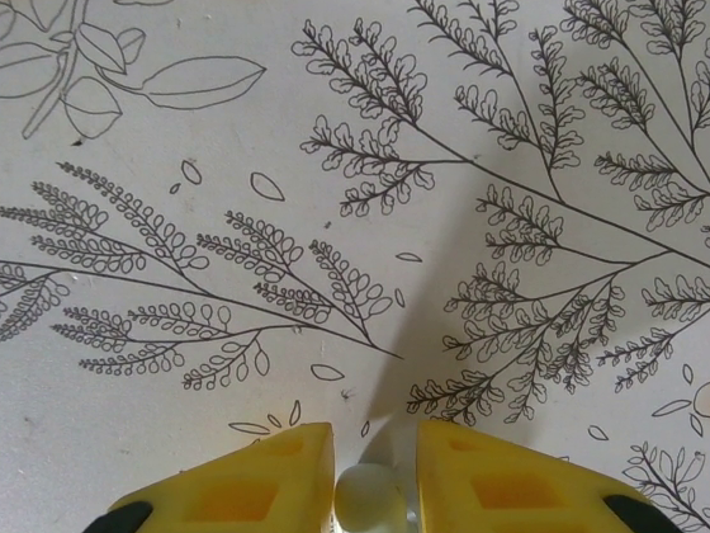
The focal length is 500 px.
I need the actual distance from point (x=651, y=232) to point (x=370, y=519), not the on-screen one.
Answer:
79 mm.
I'm checking: point (x=166, y=424) further than 46 mm from the camera? (Y/N)
Answer:
Y.
please estimate depth for point (x=85, y=477)
Answer:
95 mm.
Depth reading at point (x=440, y=56)?
Answer:
88 mm.
Point (x=251, y=152) from point (x=85, y=477), distance?
Answer:
69 mm.
